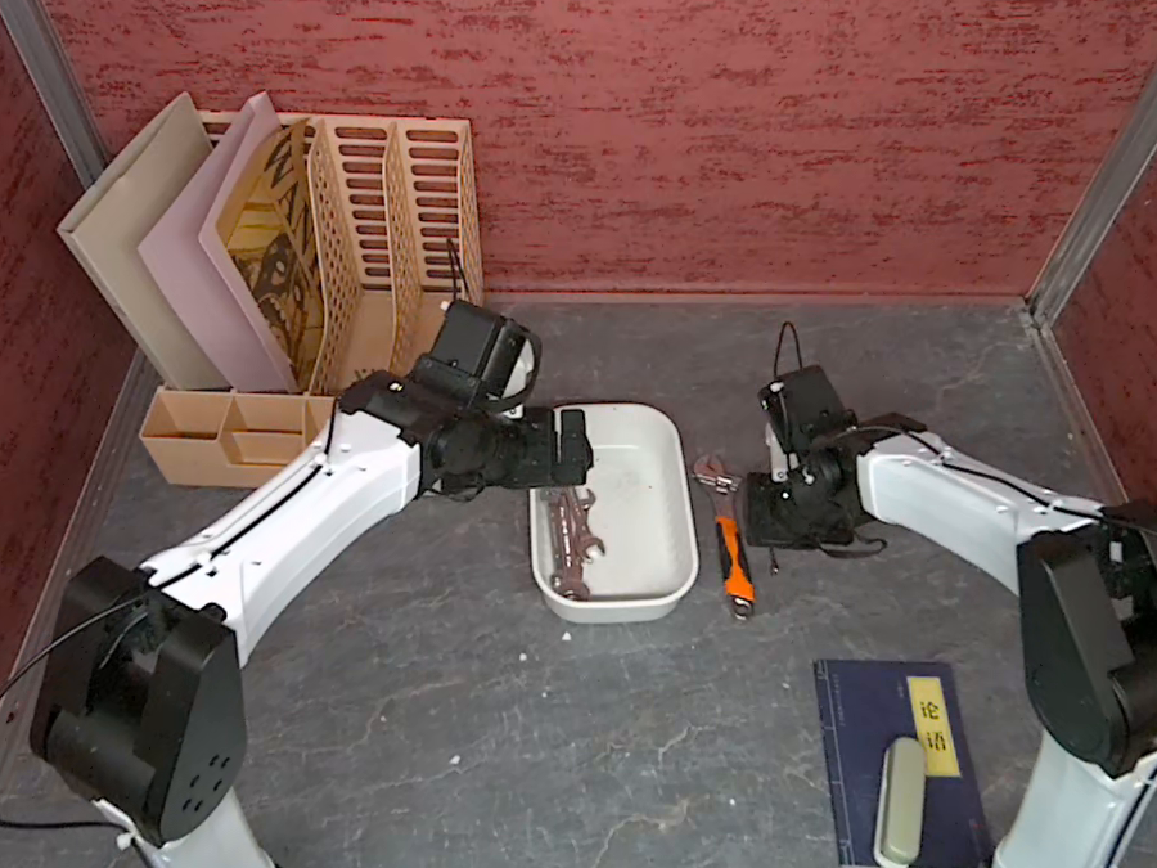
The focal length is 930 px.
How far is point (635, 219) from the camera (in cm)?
117.2
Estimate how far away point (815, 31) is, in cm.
97.3
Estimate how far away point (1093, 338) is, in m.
1.172
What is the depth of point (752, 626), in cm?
94.4
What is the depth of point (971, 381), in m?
1.151
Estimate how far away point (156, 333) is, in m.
0.960
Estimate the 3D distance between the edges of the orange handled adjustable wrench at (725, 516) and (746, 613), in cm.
10.6
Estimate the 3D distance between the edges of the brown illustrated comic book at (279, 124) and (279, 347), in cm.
24.0
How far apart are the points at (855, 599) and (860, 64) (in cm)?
56.8
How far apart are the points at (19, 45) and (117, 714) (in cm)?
77.8
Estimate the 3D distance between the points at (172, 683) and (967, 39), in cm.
95.7
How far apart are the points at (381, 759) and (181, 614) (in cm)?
45.4
